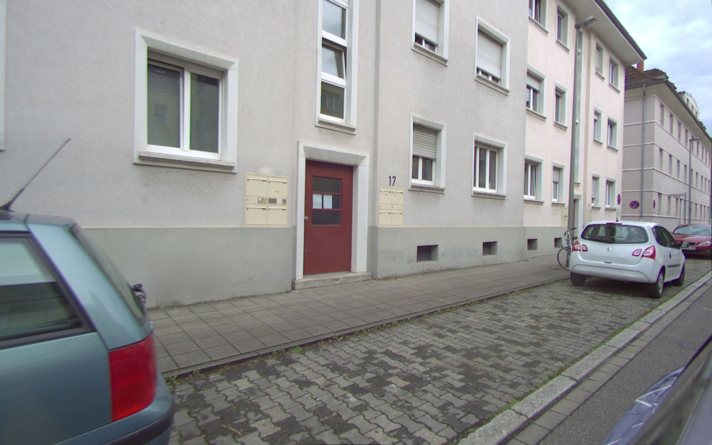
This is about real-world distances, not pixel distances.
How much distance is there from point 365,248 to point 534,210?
8642mm

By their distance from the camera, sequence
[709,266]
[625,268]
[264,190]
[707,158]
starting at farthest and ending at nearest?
[707,158], [709,266], [625,268], [264,190]

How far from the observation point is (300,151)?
6.57 metres

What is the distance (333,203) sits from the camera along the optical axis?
8.82 m

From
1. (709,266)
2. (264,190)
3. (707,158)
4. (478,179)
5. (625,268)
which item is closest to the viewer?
(264,190)

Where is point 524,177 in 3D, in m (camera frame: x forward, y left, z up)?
(11.93, -5.60, 1.26)

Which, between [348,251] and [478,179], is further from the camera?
[478,179]

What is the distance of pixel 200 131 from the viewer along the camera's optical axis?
5547 mm

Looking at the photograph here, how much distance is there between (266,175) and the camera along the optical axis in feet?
19.8

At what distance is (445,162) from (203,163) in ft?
19.6

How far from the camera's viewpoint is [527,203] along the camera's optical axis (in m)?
13.0

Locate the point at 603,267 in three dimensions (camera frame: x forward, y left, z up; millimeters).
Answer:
(7657, -5247, -983)

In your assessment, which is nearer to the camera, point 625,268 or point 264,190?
point 264,190

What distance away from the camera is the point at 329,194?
7310mm

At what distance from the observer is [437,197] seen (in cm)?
901

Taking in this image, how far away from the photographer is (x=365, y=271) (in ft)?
25.0

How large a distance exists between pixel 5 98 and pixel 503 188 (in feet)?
36.4

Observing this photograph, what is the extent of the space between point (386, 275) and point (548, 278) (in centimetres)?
399

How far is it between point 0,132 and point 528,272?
33.4 ft

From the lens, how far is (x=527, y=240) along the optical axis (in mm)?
11932

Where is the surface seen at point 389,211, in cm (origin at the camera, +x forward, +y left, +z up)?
(788, -81, 15)

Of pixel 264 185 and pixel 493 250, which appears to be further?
pixel 493 250

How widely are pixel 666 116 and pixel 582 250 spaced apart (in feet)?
85.2
